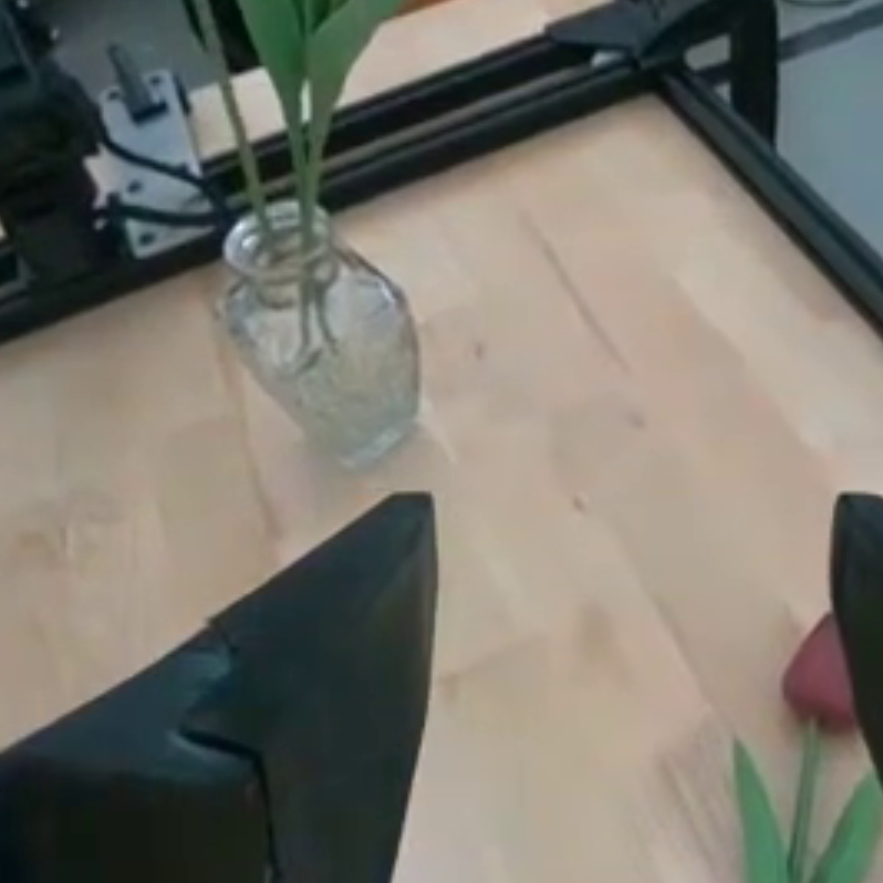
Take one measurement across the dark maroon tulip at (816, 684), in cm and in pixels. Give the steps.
Physical size ~ 3.2 cm
Edges: (806, 636), (825, 727)
Size in pixels = sqrt((825 - 806)**2 + (727 - 636)**2) = 93 px
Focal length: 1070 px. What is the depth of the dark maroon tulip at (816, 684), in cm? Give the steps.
Distance from the camera = focal length * physical size / size in pixels = 1070 * 3.2 / 93 = 36.8 cm
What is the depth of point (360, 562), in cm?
8.5
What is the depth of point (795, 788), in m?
0.386
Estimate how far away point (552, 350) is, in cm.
54.6
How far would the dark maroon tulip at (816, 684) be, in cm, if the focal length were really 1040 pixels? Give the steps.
Distance from the camera = focal length * physical size / size in pixels = 1040 * 3.2 / 93 = 35.8 cm
